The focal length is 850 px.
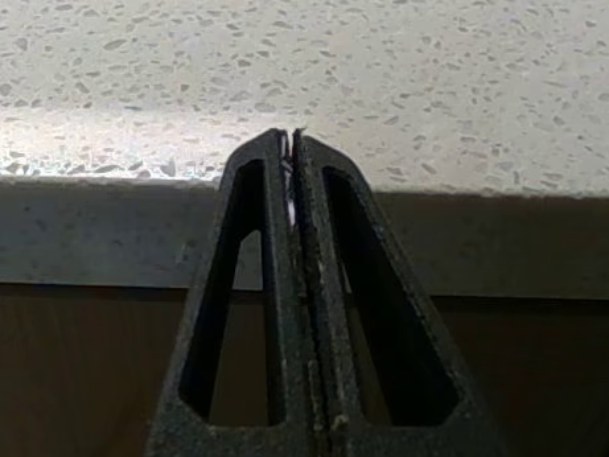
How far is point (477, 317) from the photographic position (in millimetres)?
234

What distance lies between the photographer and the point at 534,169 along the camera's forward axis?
0.208m

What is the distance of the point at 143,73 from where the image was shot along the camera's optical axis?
23.1cm

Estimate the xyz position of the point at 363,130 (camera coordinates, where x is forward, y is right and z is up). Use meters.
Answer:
(0.216, 0.014, 0.025)

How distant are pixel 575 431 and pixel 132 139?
6.48 inches

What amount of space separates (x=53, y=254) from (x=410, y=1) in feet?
0.446

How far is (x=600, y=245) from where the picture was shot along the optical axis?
0.210 m

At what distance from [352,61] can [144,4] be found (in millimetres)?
69

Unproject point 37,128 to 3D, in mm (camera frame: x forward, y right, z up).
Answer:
(208, -67, 25)

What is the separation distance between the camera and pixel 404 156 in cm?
20.9

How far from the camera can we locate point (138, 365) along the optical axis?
0.237 metres

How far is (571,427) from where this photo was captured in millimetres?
271

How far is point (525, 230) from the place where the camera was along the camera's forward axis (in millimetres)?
207

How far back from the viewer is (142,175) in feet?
0.641

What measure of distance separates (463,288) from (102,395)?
10.8cm

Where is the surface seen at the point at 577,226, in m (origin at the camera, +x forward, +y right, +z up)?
(0.207, 0.064, 0.001)

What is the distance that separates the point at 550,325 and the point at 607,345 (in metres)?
0.020
